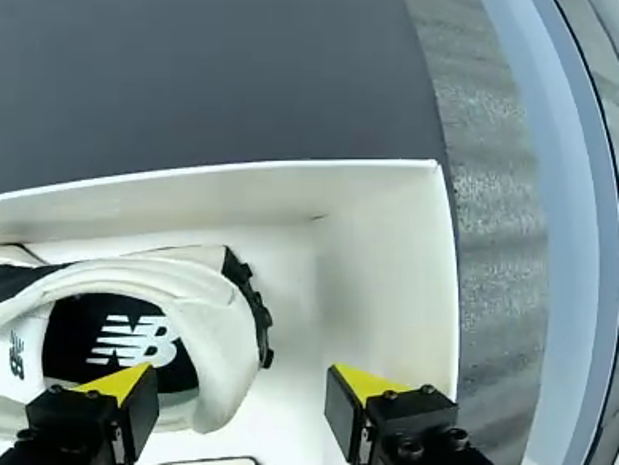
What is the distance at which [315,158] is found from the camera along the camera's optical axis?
0.745 ft

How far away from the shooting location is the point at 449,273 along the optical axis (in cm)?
8.4

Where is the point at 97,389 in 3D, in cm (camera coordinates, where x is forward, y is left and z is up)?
(8.0, 6.3, -4.9)

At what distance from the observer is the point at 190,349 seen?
0.324 feet

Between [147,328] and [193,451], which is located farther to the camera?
[193,451]

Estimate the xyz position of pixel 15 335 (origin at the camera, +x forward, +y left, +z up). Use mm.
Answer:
(103, 130, -47)

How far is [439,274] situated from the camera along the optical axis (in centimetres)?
8.7

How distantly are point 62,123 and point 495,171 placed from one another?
0.355 metres

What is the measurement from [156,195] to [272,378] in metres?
0.161

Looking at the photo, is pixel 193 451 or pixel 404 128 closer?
pixel 193 451

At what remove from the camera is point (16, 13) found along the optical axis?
0.599 ft

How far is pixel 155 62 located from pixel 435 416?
266 millimetres

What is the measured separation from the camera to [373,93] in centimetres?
24.1

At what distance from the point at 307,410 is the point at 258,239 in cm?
12.4

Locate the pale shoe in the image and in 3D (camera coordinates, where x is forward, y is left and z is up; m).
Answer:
(112, 341), at (0.153, 0.105, -0.060)

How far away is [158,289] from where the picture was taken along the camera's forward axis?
0.398ft

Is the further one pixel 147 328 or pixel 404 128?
pixel 404 128

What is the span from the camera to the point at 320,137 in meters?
0.229
